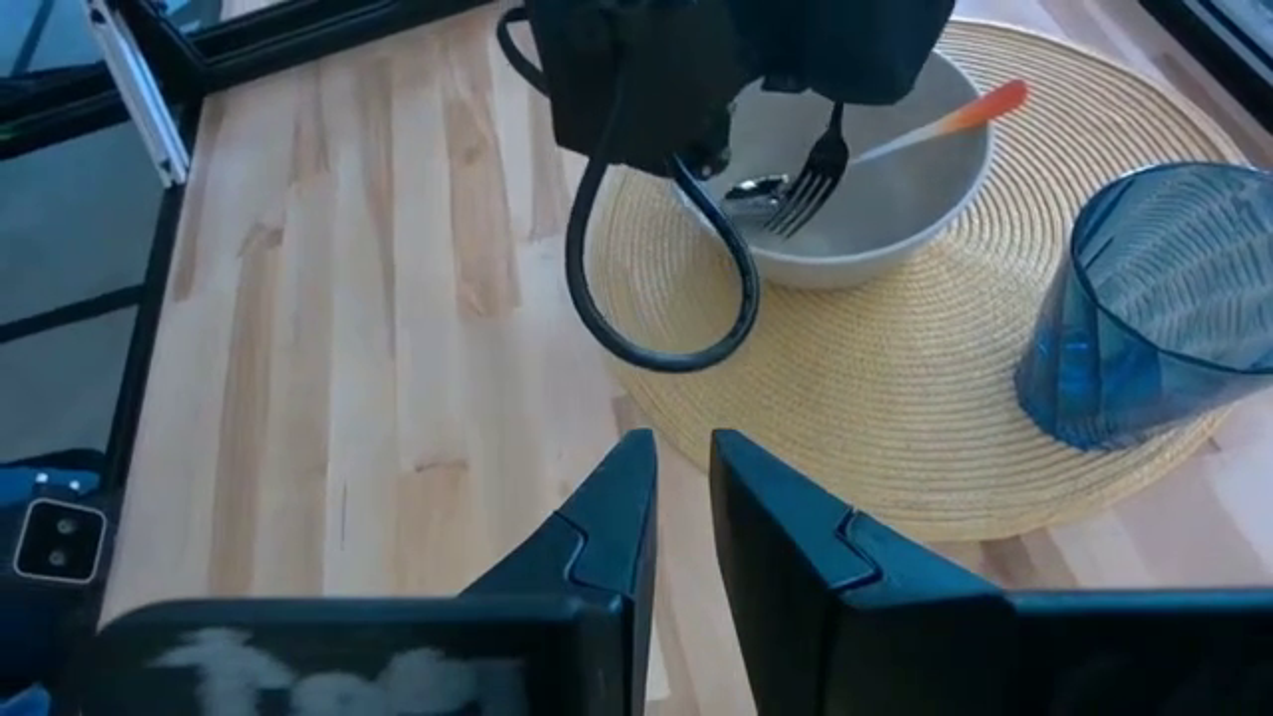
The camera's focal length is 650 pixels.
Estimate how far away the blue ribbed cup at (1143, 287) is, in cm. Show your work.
Real size ≈ 11.3 cm
Edge pixels: (1143, 170), (1143, 440)
Size in the image = 440 − 170 = 270 px
Distance = focal length × real size / size in the image = 650 × 11.3 / 270 = 27.2 cm
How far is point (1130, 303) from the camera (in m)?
0.298
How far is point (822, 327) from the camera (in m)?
0.365
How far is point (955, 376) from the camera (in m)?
0.336
